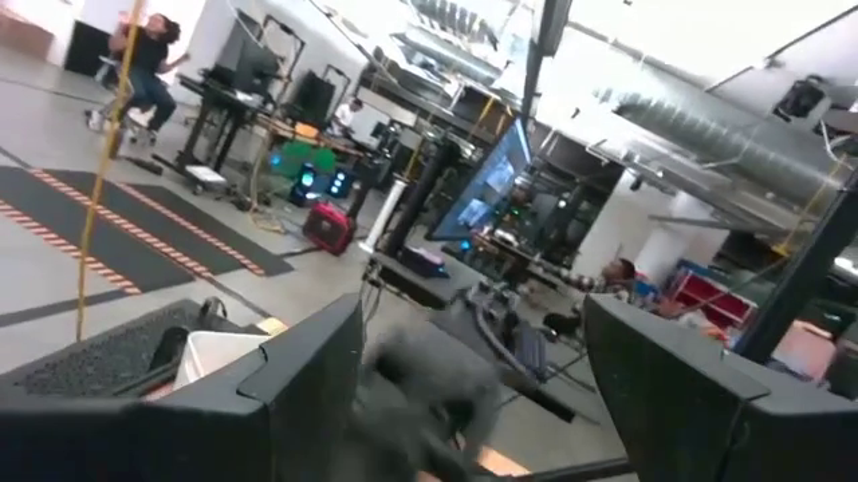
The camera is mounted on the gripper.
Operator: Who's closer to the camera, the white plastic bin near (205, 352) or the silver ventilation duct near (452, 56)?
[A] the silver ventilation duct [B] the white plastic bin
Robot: B
